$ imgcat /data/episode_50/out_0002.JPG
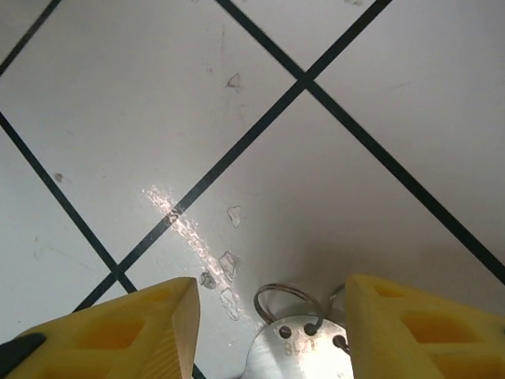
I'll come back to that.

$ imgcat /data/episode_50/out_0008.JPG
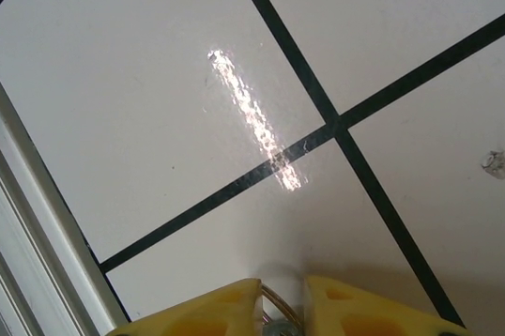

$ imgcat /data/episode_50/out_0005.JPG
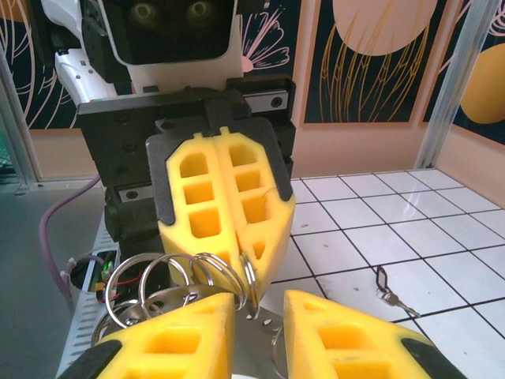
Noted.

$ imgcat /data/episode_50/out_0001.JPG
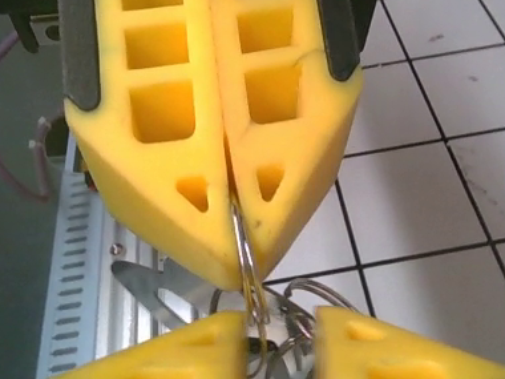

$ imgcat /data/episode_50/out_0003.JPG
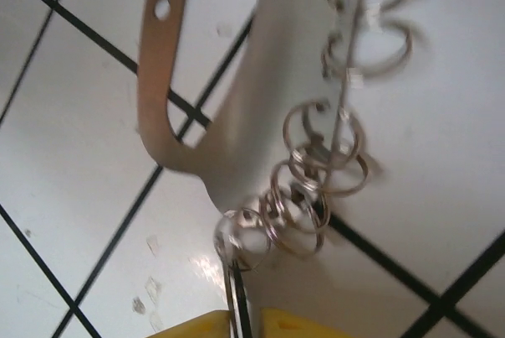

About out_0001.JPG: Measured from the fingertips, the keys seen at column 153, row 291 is 301 millimetres away.
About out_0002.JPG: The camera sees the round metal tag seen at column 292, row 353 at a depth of 123 millimetres.
